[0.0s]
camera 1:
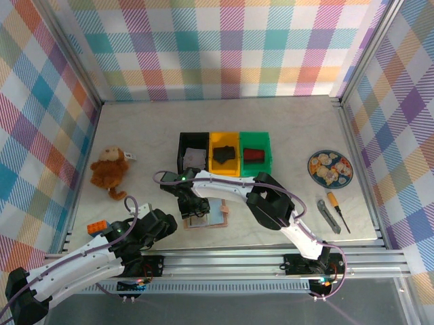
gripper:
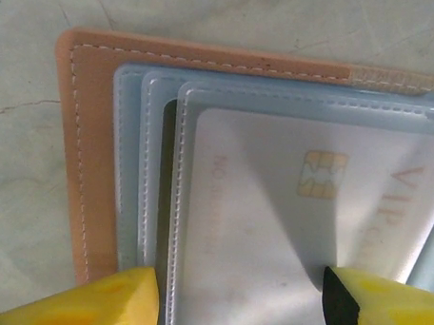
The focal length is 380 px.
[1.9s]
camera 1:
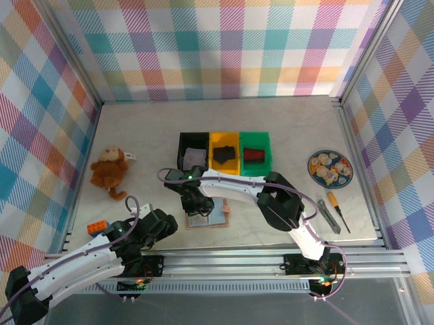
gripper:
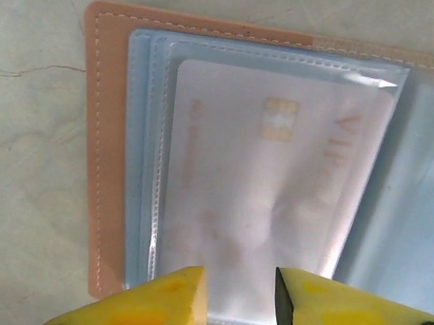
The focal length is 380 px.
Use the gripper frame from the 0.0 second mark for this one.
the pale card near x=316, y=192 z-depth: 88 millimeters
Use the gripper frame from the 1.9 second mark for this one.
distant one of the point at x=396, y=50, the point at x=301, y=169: the point at x=301, y=169
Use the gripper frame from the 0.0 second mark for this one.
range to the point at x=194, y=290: 103 millimeters
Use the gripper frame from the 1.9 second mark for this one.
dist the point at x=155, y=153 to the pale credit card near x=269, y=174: 36 millimeters
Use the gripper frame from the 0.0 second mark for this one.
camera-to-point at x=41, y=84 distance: 84 millimeters
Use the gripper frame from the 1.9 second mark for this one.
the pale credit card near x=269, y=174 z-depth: 118 millimeters
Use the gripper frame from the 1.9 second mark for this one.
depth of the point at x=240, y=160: 116 millimeters
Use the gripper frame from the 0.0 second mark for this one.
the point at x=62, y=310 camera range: 72 millimeters
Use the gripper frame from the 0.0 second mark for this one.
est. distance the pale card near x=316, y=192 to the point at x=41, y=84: 67 millimeters
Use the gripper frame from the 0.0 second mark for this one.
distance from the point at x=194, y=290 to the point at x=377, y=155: 59 millimeters
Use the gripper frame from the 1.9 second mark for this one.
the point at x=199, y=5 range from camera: 96 millimeters
